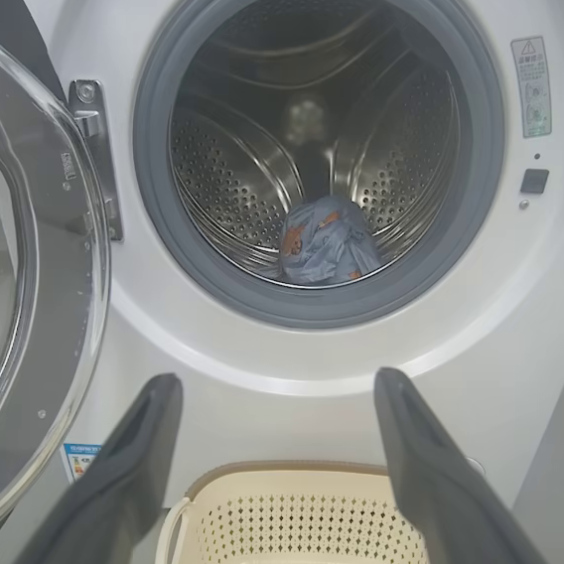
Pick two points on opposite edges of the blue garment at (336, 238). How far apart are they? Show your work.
Real size ≈ 11.5 cm
Edges: (280, 257), (367, 228)
Apparent size = √((367 − 280)² + (257 − 228)²) = 92 px
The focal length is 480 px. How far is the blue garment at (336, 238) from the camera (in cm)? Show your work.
Distance from the camera = focal length × real size / apparent size = 480 × 11.5 / 92 = 60.0 cm
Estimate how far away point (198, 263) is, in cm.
47.4
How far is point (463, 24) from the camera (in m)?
0.37
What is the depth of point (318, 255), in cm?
58.3
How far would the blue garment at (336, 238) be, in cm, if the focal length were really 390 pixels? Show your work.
Distance from the camera = focal length × real size / apparent size = 390 × 11.5 / 92 = 48.8 cm
